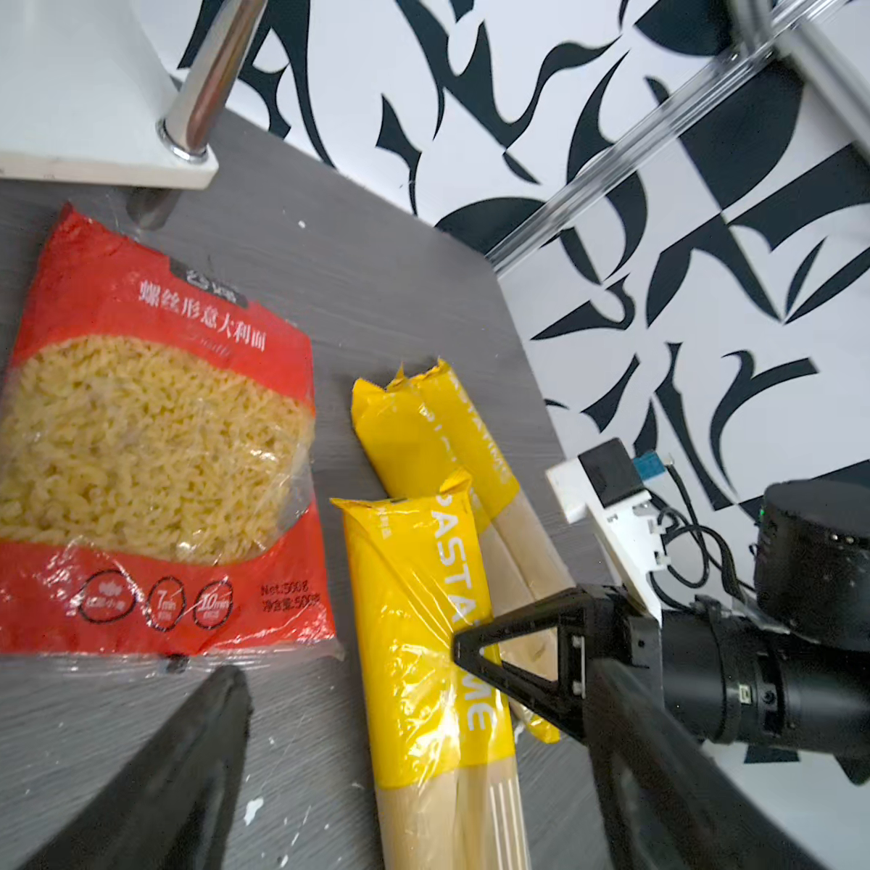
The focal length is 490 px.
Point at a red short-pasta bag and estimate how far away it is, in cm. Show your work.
Location: (142, 541)
Opposite edges: (92, 221), (108, 655)
Span in the image = √((108 − 92)² + (655 − 221)²) = 434 px
Real span ≈ 21.0 cm
Depth = focal length × real span / span in the image = 490 × 21.0 / 434 = 23.7 cm
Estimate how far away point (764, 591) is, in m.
0.224
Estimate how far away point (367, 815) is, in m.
0.278
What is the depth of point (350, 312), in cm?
47.4
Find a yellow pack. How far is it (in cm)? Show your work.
Location: (436, 714)
Opposite edges: (358, 642), (481, 621)
Span in the image = √((481 − 358)² + (642 − 621)²) = 125 px
Real span ≈ 7.3 cm
Depth = focal length × real span / span in the image = 490 × 7.3 / 125 = 28.6 cm
